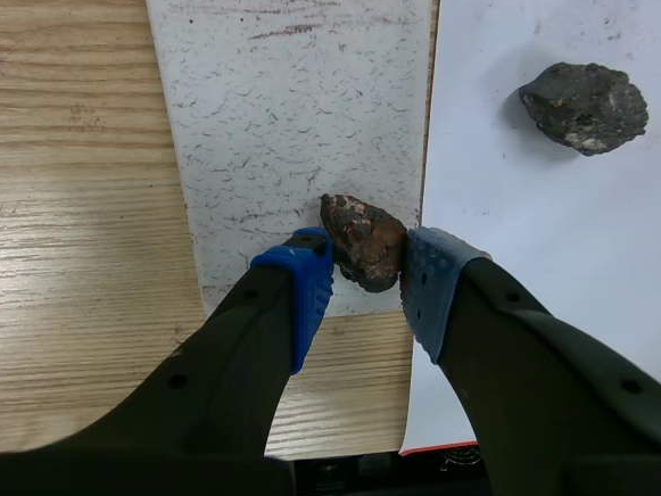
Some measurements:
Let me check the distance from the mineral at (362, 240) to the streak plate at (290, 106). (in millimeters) Around 42 mm.
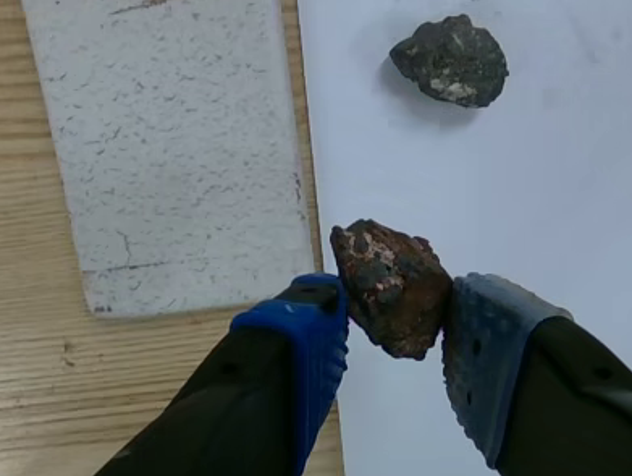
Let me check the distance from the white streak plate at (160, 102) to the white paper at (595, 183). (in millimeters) Around 120 mm.
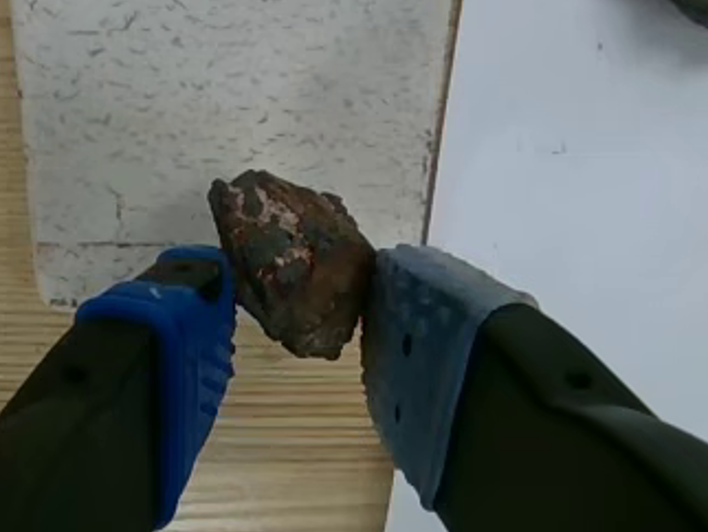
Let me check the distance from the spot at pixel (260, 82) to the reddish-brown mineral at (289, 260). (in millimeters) Around 26 mm.
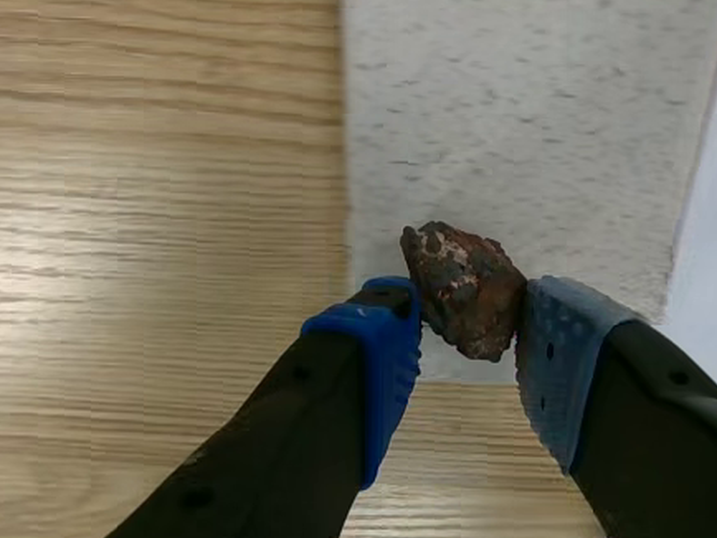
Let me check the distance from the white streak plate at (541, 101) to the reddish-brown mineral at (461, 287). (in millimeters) Around 38 mm.
